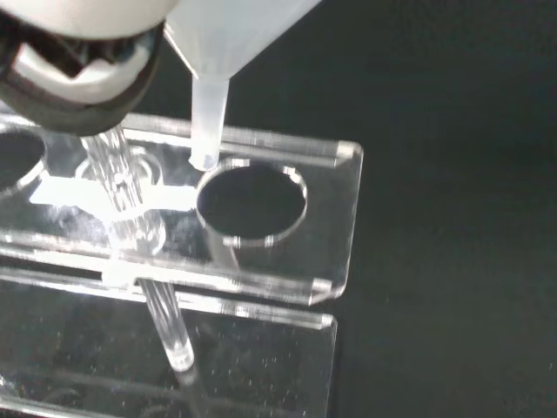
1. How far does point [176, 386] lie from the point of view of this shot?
Around 35.2 centimeters.
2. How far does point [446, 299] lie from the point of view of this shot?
Around 39.1 centimeters.
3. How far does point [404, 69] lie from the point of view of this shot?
Around 56.8 centimeters.
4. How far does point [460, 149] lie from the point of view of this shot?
Around 48.9 centimeters.
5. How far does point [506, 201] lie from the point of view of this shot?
Around 44.9 centimeters.
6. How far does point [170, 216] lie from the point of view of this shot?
Around 21.8 centimeters.
